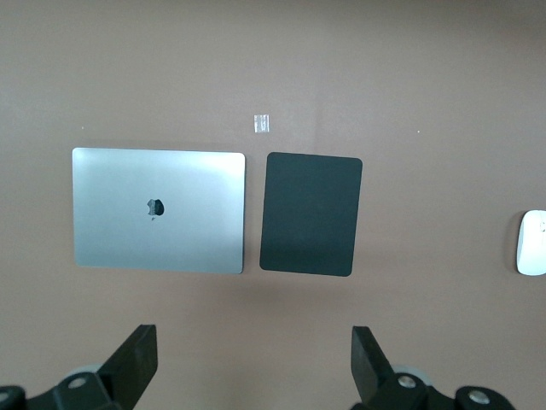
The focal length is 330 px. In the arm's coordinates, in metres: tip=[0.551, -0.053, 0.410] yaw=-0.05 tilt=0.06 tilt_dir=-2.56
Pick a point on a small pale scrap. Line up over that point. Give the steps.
Small pale scrap: at (260, 120)
Going straight down, the gripper lands at: (282, 214)
Error right in the picture ~ -0.034 m
Error up in the picture ~ 0.161 m
Picture right, in the arm's axes = (cos(yaw), sin(yaw)) = (cos(-0.05), sin(-0.05)) = (0.999, -0.050)
Picture up, in the arm's axes = (-sin(yaw), cos(yaw)) = (0.050, 0.999)
Move = error right * picture right + error up * picture up = -0.034 * (0.999, -0.050) + 0.161 * (0.050, 0.999) = (-0.026, 0.163) m
Goal = tip + move = (0.551, -0.053) + (-0.026, 0.163) = (0.525, 0.110) m
Distance to move = sqrt((-0.026)**2 + 0.163**2) = 0.165 m
Lined up before moving (within 0.02 m)? 0.165 >= 0.02, so no
